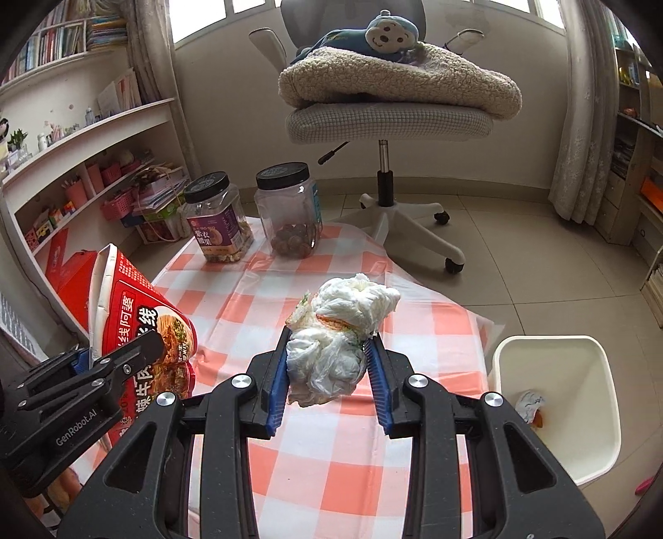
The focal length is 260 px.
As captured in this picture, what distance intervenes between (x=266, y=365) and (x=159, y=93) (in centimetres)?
155.8

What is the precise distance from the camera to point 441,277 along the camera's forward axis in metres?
0.755

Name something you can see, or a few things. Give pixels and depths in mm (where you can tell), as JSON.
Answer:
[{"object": "office chair", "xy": [390, 120], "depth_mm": 400}, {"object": "crumpled white tissue wad", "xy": [340, 332], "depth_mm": 99}, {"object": "white trash bin", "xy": [580, 448]}]

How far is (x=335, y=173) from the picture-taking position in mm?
1256

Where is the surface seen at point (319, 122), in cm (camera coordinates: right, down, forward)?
(-2.1, -27.0, 41.1)

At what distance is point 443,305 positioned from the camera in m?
0.346

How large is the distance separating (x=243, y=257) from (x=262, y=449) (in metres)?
0.374

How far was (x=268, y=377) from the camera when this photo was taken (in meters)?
0.080

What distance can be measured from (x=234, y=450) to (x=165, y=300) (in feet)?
0.496

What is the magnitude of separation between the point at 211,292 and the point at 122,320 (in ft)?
1.095

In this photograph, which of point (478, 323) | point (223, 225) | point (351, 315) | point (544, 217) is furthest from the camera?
point (544, 217)

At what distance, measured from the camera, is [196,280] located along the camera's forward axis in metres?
0.466

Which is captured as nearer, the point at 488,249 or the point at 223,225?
the point at 223,225

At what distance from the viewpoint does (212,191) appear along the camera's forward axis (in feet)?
1.320

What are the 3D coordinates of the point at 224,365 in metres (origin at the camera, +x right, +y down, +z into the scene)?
(-0.146, 0.130, 0.312)

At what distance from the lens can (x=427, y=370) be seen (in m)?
0.273

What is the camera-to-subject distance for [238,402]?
0.067 m

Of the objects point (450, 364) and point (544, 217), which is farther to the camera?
point (544, 217)
